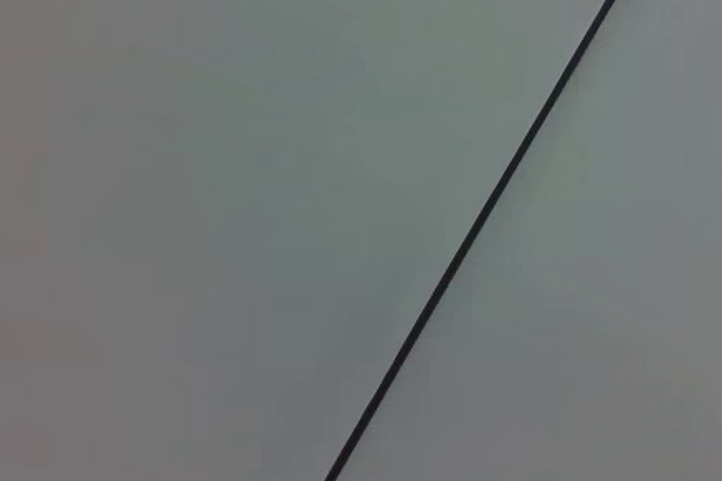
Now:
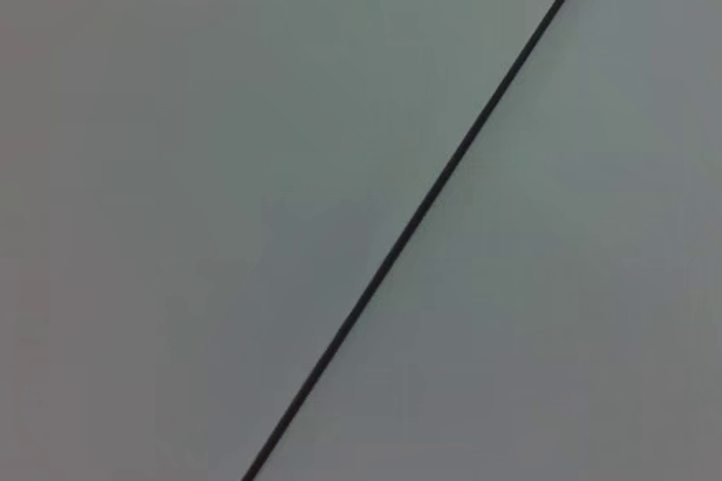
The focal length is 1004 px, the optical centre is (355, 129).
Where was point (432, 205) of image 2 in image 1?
[447, 288]
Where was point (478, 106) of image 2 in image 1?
[487, 191]
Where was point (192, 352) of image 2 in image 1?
[225, 440]
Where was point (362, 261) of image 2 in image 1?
[383, 345]
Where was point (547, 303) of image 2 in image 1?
[561, 379]
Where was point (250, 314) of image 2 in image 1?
[278, 401]
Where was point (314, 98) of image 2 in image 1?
[332, 190]
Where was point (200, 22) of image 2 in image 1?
[223, 123]
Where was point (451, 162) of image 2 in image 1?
[464, 246]
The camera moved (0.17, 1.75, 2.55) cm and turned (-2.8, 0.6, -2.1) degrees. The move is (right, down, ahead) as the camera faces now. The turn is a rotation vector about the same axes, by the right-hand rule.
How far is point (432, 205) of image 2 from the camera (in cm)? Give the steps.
Same point in image 1: (447, 288)
Lens distortion: small
With the camera's turn undone = (447, 288) rotated by (2.8, -0.6, 2.1) degrees = (431, 241)
Parallax in y = 241 - 205 = 36 px
Pixels from centre = 241 - 129 = 112 px
Depth = (focal length × move down - pixels from centre × move ahead) / parallax = (1004 × 1.75 - 112 × 2.55) / 36 = (1757 - 285.6) / 36 = 1471.4 / 36 = 40.9 cm
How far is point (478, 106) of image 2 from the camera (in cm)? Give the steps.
Same point in image 1: (487, 191)
Lens distortion: small
With the camera's turn undone = (487, 191) rotated by (2.8, -0.6, 2.1) degrees = (475, 146)
Parallax in y = 146 - 106 = 40 px
Pixels from centre = 146 - 129 = 17 px
Depth = (focal length × move down - pixels from centre × move ahead) / parallax = (1004 × 1.75 - 17 × 2.55) / 40 = (1757 - 43.35) / 40 = 1713.65 / 40 = 42.8 cm
